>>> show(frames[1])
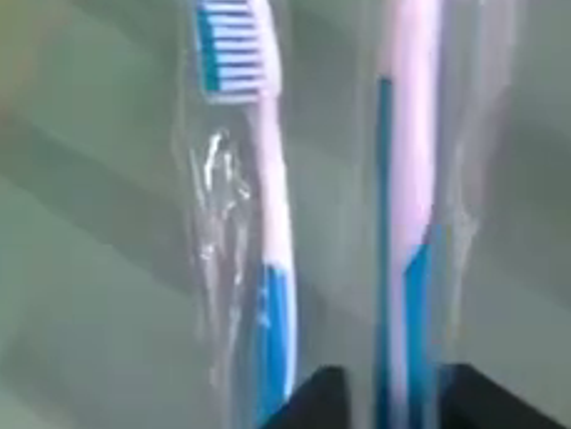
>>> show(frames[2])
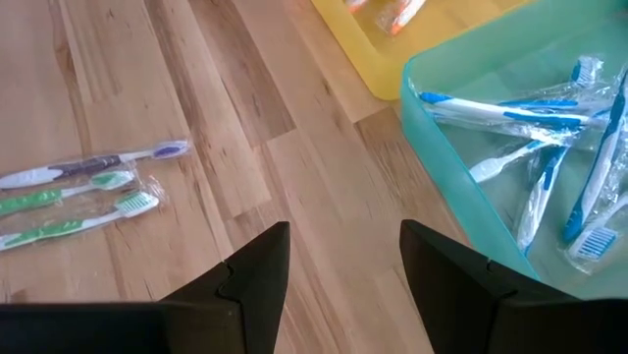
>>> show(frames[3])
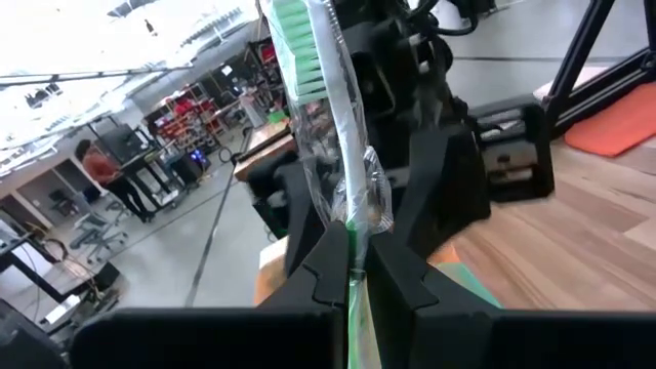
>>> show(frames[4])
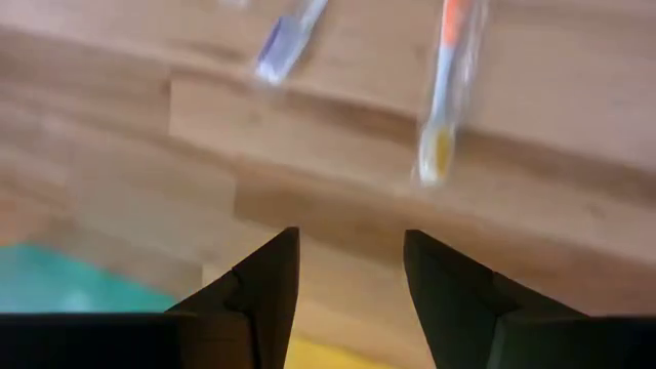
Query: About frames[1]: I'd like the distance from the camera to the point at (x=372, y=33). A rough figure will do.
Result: 7 inches.
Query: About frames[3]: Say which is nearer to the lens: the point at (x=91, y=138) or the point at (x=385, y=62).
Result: The point at (x=385, y=62).
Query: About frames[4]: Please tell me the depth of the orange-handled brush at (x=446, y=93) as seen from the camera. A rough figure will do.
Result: 6 inches.
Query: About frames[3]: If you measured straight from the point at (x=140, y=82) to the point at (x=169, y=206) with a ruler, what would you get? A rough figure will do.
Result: 73 inches.
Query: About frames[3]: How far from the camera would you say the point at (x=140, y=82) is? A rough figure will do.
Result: 187 inches.
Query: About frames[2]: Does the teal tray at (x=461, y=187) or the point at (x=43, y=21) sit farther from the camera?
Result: The point at (x=43, y=21).
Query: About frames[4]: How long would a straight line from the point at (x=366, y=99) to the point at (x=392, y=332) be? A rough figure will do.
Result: 6 inches.
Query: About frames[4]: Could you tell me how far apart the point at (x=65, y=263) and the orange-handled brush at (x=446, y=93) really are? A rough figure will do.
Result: 12 inches.
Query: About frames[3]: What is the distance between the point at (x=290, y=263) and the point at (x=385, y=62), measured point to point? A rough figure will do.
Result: 5 inches.
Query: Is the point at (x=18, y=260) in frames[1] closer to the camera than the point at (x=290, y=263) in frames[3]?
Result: No.
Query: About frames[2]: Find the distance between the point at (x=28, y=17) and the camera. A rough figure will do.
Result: 14 inches.
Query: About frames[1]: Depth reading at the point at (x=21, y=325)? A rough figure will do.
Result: 7 inches.
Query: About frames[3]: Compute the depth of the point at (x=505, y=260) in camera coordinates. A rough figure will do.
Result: 15 inches.
